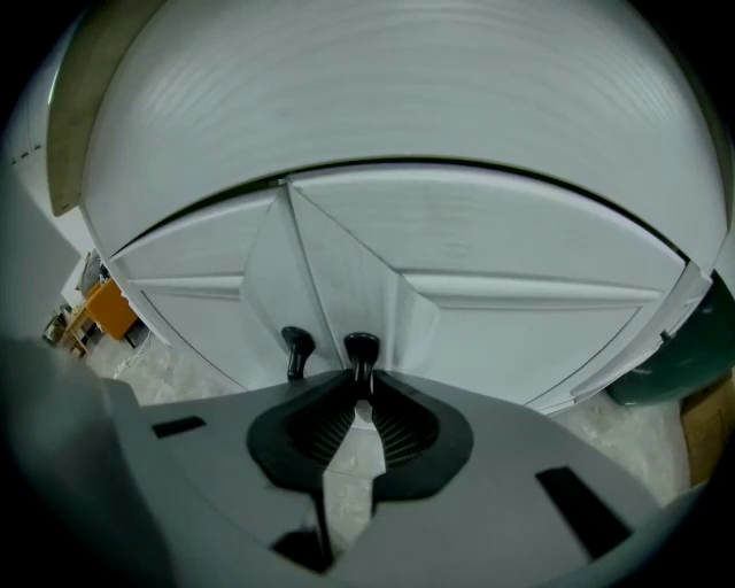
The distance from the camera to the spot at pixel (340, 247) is 7.1 cm.
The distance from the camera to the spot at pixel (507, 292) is 7.0 cm.
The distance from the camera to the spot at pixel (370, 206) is 5.7 cm.
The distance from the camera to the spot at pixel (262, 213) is 6.4 cm.
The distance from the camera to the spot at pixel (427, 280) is 7.5 cm.
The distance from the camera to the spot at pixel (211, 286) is 9.5 cm.
